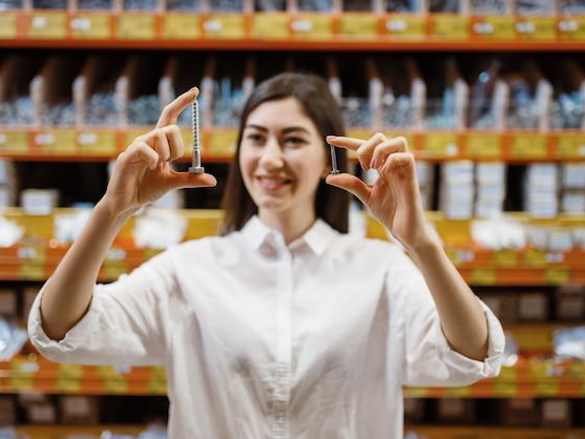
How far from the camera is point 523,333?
8.40 ft

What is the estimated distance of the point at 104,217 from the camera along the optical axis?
118 cm

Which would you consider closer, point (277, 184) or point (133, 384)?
point (277, 184)

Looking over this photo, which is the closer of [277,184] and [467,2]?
[277,184]

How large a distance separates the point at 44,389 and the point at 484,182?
169 centimetres

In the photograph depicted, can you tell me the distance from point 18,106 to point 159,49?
0.58m

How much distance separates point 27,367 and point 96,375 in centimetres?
23

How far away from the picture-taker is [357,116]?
7.85ft

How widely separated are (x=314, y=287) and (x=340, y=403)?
25 centimetres

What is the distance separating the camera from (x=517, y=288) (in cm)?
264

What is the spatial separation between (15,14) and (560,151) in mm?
1890

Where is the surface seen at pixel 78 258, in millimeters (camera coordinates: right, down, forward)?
(-377, 69, 1202)

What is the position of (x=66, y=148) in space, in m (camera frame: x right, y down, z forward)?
(-0.77, -0.24, 2.32)

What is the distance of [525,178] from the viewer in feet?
8.19

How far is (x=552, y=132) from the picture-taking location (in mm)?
2349

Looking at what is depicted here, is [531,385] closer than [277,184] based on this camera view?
No

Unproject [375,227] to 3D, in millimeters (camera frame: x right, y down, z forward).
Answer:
(296, 28, 2448)

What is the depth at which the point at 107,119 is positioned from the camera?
2.39 metres

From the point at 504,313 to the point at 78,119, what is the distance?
1.69 m

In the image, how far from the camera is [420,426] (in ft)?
8.58

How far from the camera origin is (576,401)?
2.73 meters
